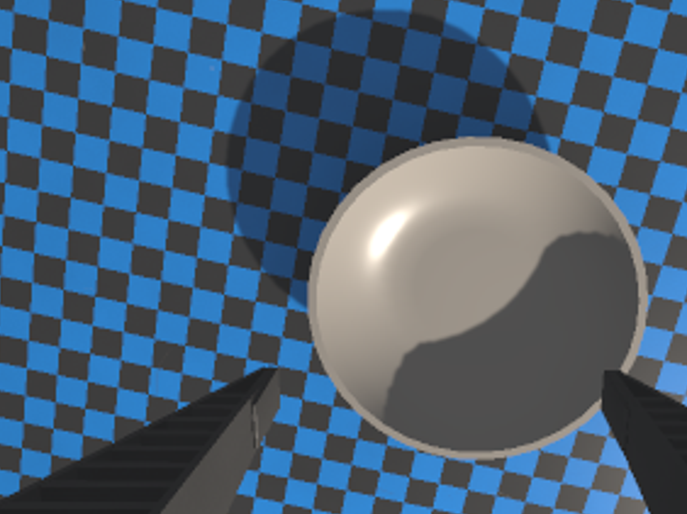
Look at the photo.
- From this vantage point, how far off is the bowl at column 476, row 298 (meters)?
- 0.220 meters
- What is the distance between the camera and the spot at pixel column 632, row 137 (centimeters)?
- 19.8 centimeters
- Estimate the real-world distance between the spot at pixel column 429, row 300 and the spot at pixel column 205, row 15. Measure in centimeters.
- 13.0 centimeters
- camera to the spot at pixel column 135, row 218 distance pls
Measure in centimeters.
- 24.4 centimeters
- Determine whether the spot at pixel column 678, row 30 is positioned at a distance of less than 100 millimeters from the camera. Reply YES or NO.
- NO
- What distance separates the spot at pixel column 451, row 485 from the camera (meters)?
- 0.247 meters
